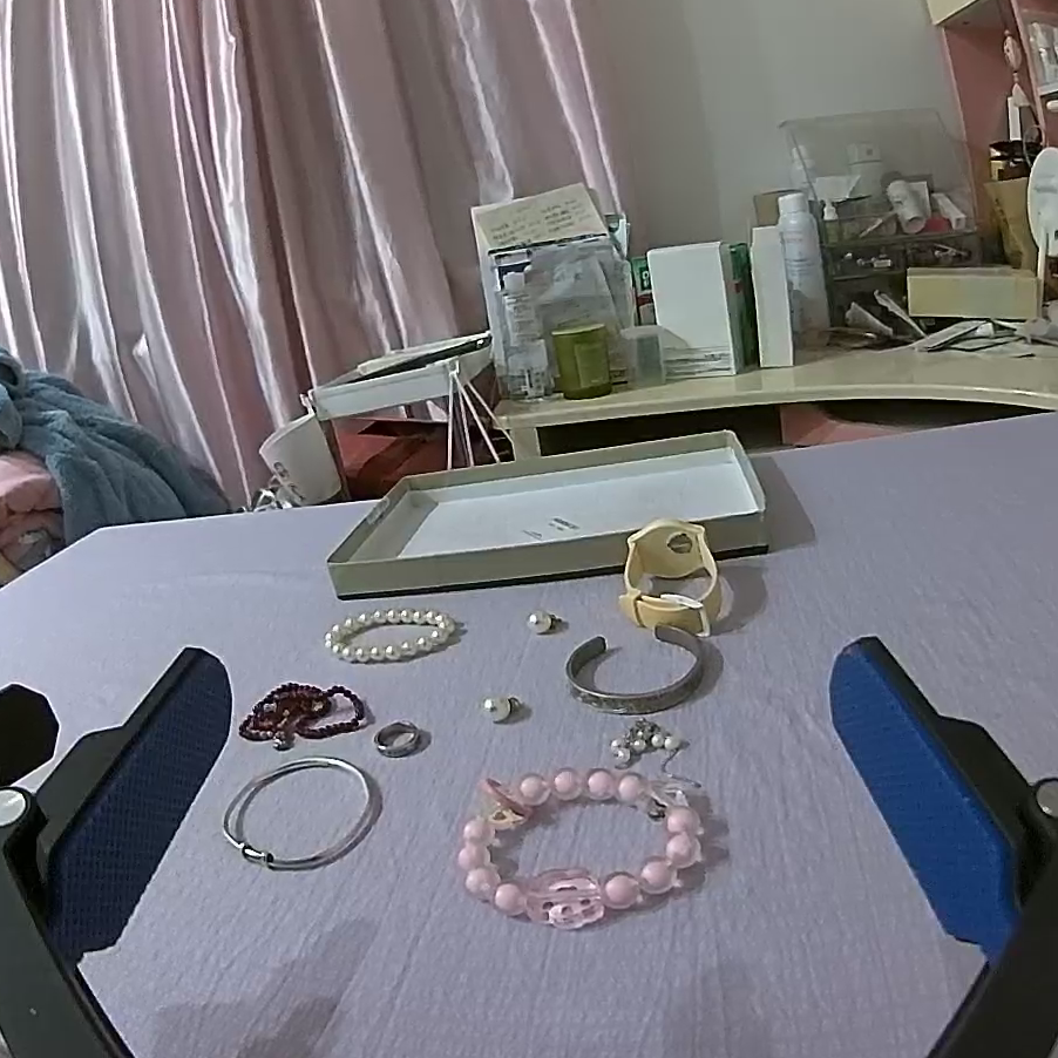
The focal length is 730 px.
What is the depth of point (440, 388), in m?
0.932
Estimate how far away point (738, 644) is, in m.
0.343
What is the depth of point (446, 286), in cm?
128.5
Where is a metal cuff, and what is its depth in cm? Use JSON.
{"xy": [641, 704], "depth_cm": 30.6}
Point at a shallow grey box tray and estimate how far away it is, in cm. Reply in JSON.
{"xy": [536, 519], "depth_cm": 56.8}
